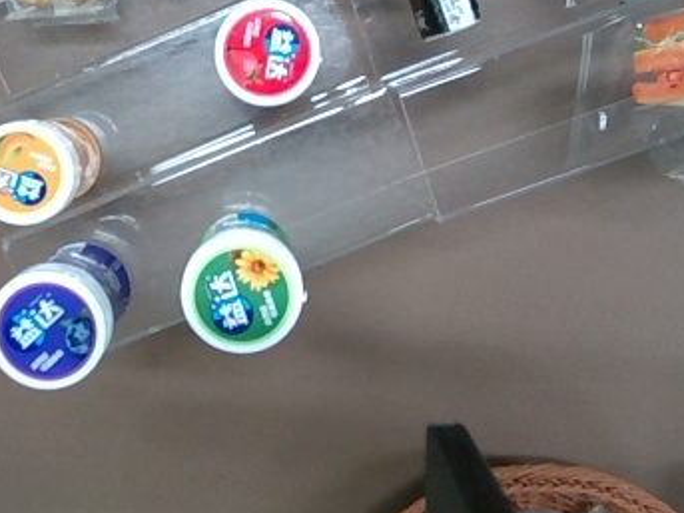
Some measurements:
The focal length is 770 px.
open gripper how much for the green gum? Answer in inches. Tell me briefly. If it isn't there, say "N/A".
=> A gripper closing on the green gum needs an opening of about 2.2 inches.
